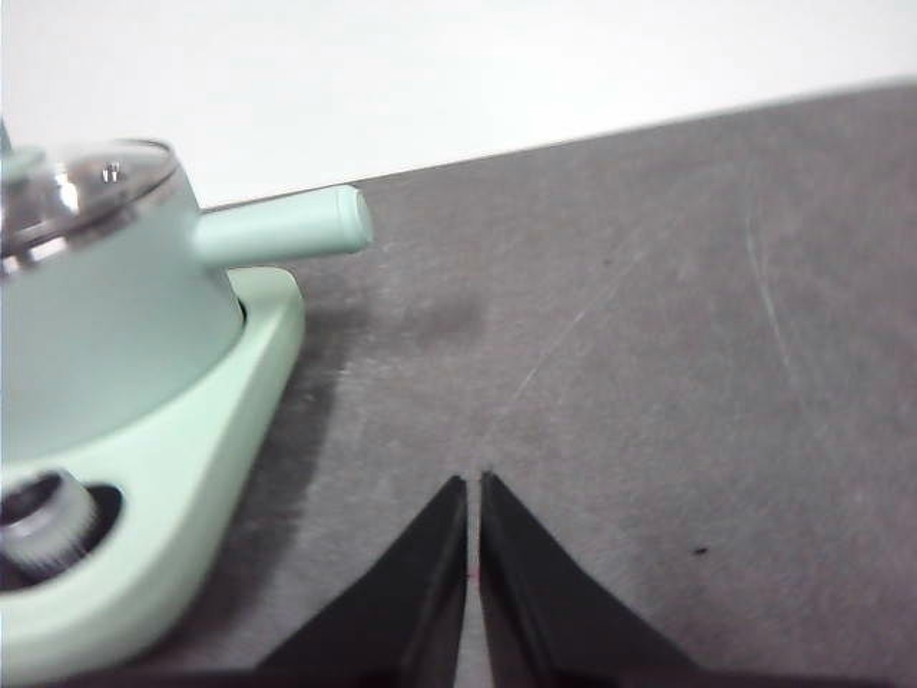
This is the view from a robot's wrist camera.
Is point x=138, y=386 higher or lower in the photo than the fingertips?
Higher
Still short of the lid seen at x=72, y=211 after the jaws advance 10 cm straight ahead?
Yes
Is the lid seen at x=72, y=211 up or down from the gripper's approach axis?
Up
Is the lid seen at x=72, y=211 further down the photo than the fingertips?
No
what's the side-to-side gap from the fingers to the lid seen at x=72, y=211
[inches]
Left by 6.4 in
